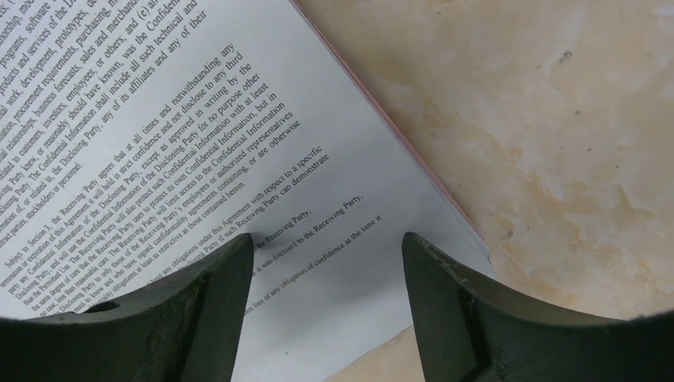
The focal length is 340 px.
The extra depth of pixel [625, 65] over pixel [607, 332] is 4.2 in.
The direct distance between pixel [18, 148] and pixel [27, 244] works out to 1.9 in.
A string stretched from pixel [21, 56] to pixel [607, 332] would measure 8.0 in.
